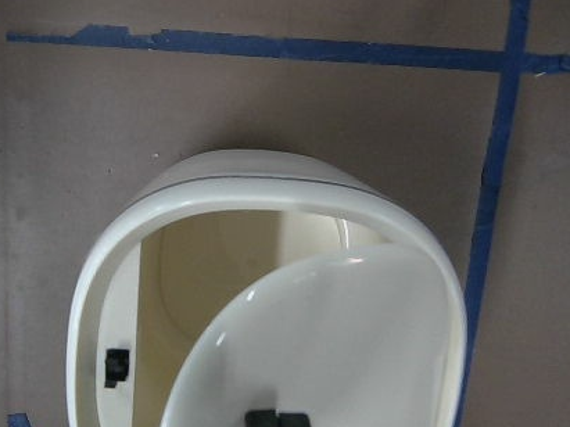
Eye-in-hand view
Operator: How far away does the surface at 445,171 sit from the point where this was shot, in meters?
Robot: Close to 0.339m.
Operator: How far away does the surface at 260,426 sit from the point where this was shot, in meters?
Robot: Close to 0.148m.
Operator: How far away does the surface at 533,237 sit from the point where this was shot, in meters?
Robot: Close to 0.352m.
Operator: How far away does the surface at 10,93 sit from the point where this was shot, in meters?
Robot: Close to 0.313m.
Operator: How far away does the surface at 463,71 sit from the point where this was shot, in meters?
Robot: Close to 0.329m.
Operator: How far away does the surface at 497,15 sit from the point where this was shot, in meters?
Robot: Close to 0.324m.
